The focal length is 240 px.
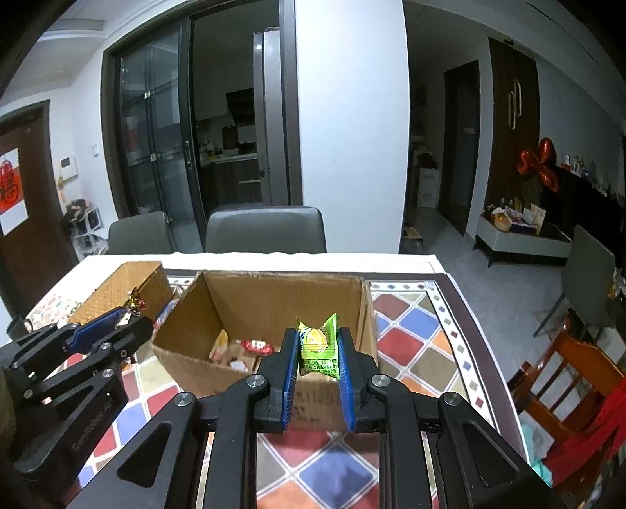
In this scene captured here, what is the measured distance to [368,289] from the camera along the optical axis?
0.910ft

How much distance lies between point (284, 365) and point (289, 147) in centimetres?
130.9

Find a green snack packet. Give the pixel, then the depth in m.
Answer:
(318, 345), 0.110 m

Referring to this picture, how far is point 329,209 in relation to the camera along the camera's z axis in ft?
4.471

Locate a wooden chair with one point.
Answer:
(575, 364)

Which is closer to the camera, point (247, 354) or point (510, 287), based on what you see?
point (247, 354)

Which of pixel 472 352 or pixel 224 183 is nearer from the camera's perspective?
pixel 472 352

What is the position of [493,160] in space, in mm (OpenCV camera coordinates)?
(1674, -1033, 1649)

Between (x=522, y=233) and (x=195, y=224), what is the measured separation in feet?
9.251

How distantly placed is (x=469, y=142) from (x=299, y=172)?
220.8cm

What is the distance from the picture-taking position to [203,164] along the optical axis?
9.742 feet

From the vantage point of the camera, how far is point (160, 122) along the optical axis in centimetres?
118.5

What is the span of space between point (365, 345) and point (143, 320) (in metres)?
0.215

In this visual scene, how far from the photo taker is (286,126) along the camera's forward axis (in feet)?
3.680

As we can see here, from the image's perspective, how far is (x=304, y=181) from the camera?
1.285 meters

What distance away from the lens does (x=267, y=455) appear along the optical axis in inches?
9.20

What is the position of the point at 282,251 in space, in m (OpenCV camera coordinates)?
(-0.098, -0.051, 0.692)

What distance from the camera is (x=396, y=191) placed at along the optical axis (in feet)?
4.175

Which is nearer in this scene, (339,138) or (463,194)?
(339,138)
